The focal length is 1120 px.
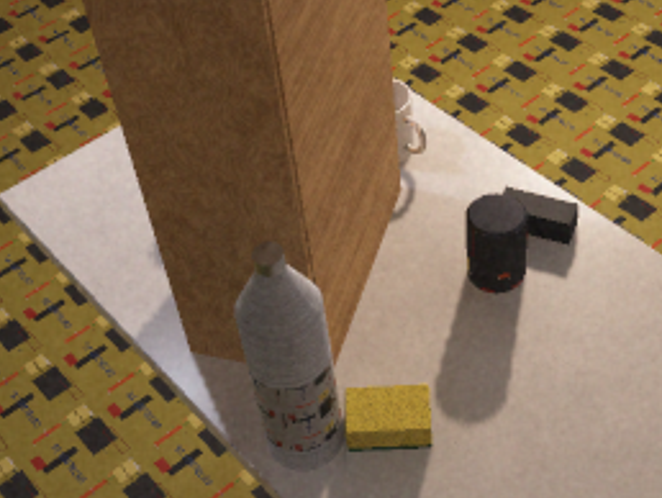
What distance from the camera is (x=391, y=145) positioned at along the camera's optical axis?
1438 millimetres

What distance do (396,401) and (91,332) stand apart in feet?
4.678

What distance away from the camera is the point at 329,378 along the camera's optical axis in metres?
1.174

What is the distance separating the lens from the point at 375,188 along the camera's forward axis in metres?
1.398

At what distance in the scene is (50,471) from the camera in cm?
231.5

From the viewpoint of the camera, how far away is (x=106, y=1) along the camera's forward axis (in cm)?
99.2

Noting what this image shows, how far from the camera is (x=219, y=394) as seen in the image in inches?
52.66

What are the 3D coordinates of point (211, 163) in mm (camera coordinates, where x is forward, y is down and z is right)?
(1110, -86, -118)

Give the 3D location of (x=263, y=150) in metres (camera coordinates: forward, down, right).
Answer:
(1.073, -0.095, -0.065)

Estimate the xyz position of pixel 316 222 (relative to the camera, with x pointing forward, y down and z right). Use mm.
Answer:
(1180, -29, -15)

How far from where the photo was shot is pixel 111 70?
1.056 meters

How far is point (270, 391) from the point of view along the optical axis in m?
1.151

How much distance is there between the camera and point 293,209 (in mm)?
1124
